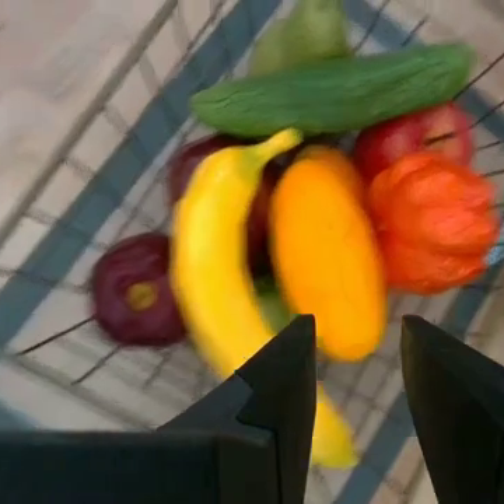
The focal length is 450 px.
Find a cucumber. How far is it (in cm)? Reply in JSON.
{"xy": [338, 95], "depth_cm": 25.1}
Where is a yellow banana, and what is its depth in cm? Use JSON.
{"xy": [210, 273], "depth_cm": 21.6}
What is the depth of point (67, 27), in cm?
31.4
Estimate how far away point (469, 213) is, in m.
0.23
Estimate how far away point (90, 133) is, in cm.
31.1
